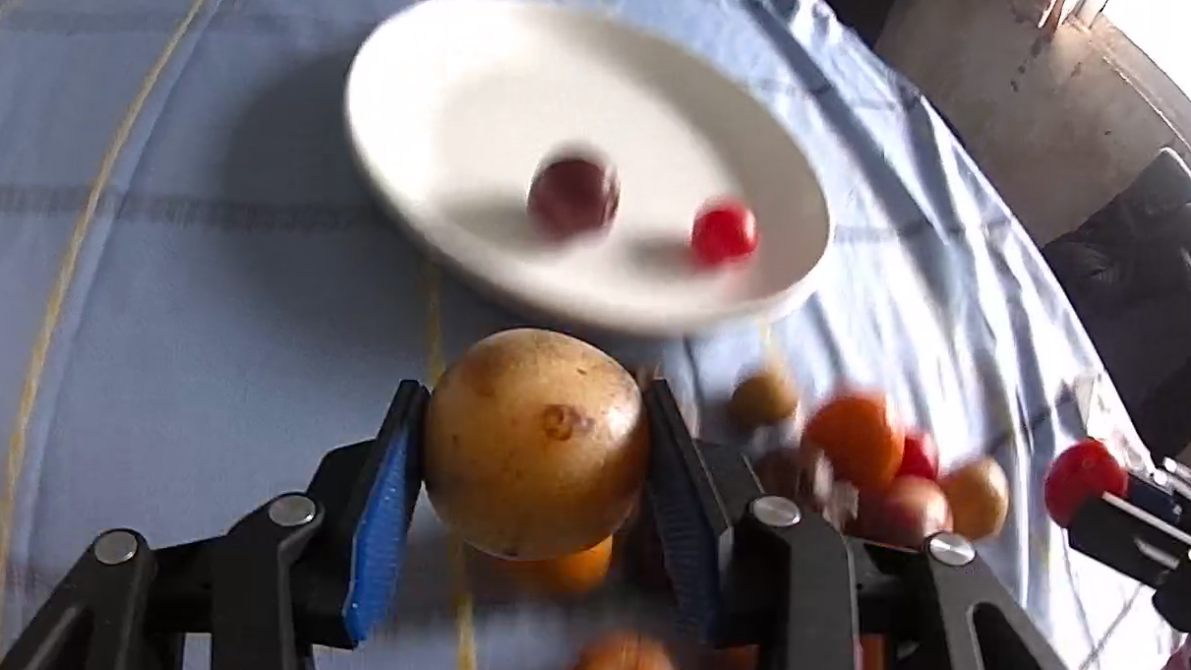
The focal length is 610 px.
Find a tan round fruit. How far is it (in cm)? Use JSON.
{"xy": [538, 432], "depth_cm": 9.9}
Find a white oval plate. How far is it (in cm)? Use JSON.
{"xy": [467, 90], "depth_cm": 33.2}
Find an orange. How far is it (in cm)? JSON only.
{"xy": [576, 574], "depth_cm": 15.8}
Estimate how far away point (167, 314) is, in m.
0.20
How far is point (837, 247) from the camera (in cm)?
34.0
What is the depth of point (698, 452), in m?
0.10
